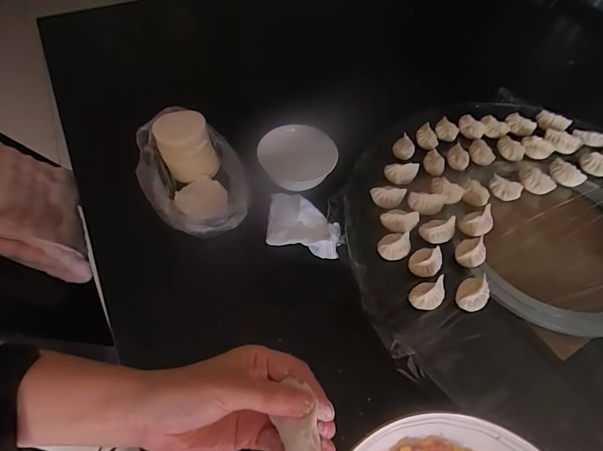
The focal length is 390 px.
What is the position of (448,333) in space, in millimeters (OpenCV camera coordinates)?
(176, 130, 465)

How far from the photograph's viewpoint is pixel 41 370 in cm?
25.6

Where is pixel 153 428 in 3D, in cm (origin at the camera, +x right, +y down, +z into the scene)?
(-9.5, 13.0, 24.8)

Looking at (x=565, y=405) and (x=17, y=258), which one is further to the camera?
(x=17, y=258)

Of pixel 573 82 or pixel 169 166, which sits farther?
pixel 573 82

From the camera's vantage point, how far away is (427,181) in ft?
2.011

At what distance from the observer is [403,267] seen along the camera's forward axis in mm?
520

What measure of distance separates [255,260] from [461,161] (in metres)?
0.367

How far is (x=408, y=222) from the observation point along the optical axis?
54.4cm

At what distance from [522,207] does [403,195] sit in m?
0.191

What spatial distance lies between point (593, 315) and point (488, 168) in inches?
10.93

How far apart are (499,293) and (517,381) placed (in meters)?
0.112

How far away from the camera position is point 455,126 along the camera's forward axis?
26.10 inches

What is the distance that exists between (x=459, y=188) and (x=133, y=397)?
50.0cm

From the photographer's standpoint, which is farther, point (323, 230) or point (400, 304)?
point (323, 230)

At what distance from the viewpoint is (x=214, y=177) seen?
637mm

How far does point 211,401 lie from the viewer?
241 mm

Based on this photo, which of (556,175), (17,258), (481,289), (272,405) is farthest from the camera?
(556,175)

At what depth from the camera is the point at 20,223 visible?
0.577 m

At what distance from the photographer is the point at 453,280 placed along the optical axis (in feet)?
1.662

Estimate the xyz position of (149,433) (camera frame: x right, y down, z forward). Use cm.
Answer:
(-9.7, 13.4, 25.0)

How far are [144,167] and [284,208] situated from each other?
8.74 inches

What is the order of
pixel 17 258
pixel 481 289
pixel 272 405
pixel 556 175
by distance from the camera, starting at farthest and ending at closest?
pixel 556 175 → pixel 17 258 → pixel 481 289 → pixel 272 405
